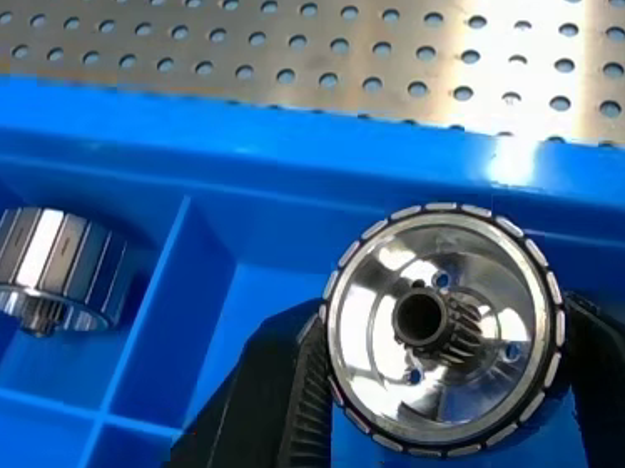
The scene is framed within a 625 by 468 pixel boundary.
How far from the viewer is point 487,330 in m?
0.093

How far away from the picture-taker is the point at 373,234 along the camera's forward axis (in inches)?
4.01

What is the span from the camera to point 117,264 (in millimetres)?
163

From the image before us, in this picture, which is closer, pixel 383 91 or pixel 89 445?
pixel 89 445

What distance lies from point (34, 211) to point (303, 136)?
0.070 m

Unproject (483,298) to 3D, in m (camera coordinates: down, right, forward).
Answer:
(0.010, 0.025, 0.095)

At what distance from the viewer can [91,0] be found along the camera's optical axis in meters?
0.253

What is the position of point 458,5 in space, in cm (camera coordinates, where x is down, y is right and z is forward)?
(-7.7, 4.9, 21.5)

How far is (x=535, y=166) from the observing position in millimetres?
108

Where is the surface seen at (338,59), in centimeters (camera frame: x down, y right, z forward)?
(-5.7, 0.9, 21.5)

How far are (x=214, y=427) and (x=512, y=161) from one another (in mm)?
66

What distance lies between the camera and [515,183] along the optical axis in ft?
0.350

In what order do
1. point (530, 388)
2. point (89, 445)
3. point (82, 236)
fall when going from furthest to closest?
point (82, 236) > point (89, 445) > point (530, 388)

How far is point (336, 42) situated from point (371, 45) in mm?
12

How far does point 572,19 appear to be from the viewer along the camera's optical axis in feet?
0.669

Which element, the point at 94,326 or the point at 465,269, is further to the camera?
the point at 94,326

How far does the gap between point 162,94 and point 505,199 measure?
145 millimetres

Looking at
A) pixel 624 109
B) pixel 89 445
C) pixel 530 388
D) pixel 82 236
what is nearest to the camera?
pixel 530 388

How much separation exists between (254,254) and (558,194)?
0.082m

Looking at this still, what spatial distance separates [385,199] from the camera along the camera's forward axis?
0.397 ft

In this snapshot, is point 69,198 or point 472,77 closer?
point 69,198

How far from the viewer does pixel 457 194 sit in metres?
0.112
